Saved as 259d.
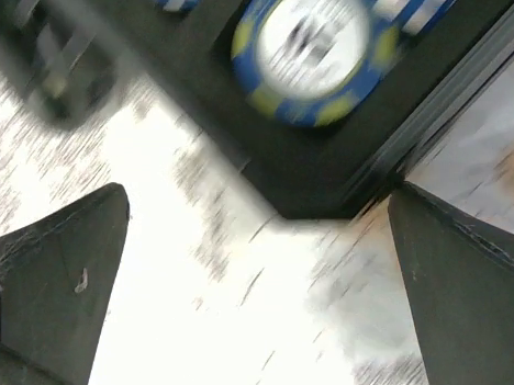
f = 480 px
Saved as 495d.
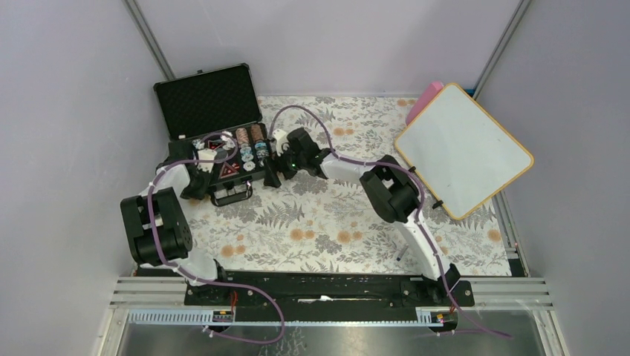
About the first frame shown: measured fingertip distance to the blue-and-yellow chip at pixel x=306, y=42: 2.2 inches.
